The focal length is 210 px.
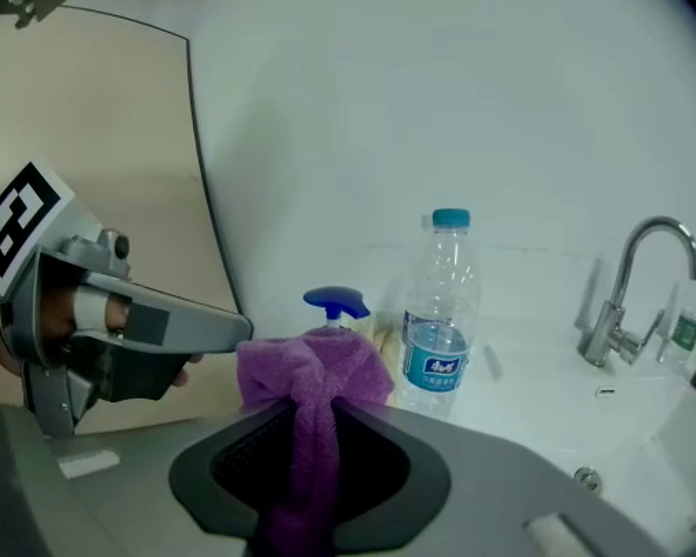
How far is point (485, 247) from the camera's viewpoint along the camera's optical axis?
0.34 metres

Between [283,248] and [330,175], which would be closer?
[330,175]

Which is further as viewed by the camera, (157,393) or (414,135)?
(414,135)

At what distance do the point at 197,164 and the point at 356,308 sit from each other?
0.62 meters

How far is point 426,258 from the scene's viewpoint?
18.6 cm

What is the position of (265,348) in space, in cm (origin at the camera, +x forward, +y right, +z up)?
(10.7, -4.6, -3.9)

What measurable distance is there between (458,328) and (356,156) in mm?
347

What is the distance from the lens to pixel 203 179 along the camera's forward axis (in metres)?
0.47

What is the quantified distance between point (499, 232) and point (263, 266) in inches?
19.53

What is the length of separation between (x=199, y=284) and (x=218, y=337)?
433 mm

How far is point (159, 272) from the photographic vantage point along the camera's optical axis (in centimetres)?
34.5

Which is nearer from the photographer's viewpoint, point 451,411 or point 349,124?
point 451,411

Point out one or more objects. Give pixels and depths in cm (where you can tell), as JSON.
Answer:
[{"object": "chrome faucet", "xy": [604, 328]}, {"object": "clear water bottle", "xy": [440, 316]}, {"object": "cloth", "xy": [310, 371], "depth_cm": 9.8}]

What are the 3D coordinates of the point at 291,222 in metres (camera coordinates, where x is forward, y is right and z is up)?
(0.440, -0.121, 0.124)

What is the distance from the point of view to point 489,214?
0.32 m

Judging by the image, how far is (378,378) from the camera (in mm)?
112

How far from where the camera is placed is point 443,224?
0.17 metres

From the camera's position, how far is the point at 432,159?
333 mm
